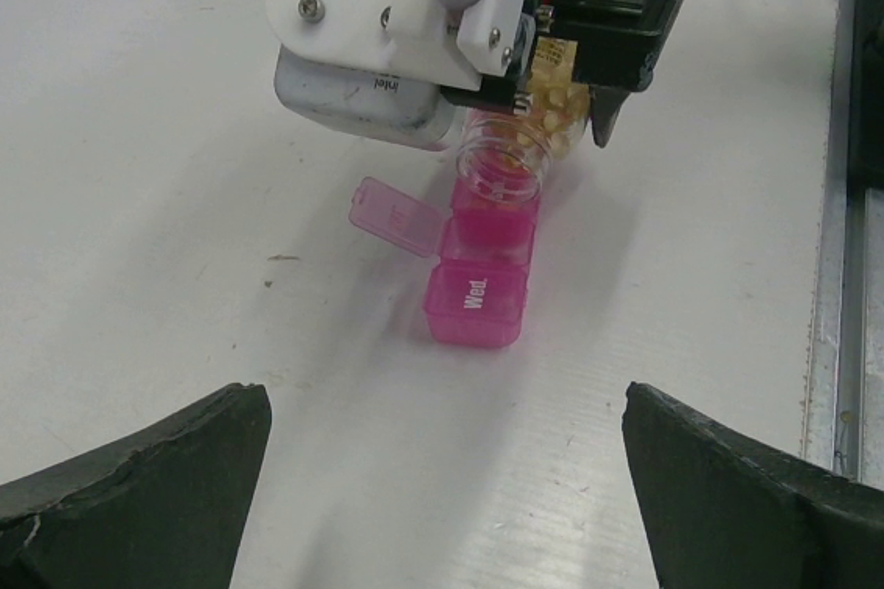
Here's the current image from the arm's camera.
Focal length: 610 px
<question>lateral offset of the pink organiser located at (483, 244) from the end effector's fingertips. [millimetres] Tell me briefly.</question>
<answer>Close to 16 millimeters to the right.</answer>
<question>Forward distance along the tool axis, fingertips to the pink organiser located at (483, 244) in millimetres? Tell me briefly.</question>
<answer>That'd be 112 millimeters.</answer>
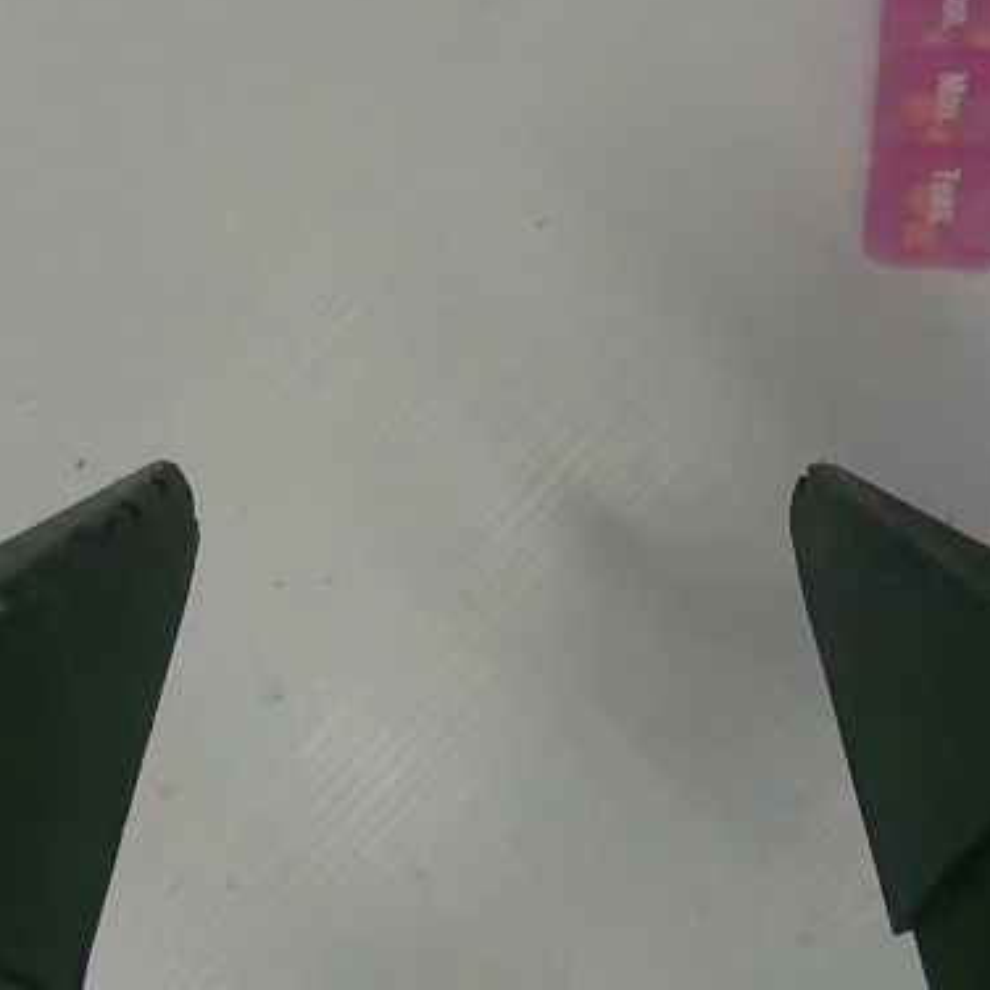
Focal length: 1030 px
<question>lateral offset of the pink pill organiser located at (949, 188) from the end effector's fingertips. [millimetres] Tell me briefly.</question>
<answer>Close to 121 millimeters to the right.</answer>
<question>Forward distance along the tool axis, fingertips to the pink pill organiser located at (949, 188) in millimetres? Tell me briefly.</question>
<answer>That'd be 131 millimeters.</answer>
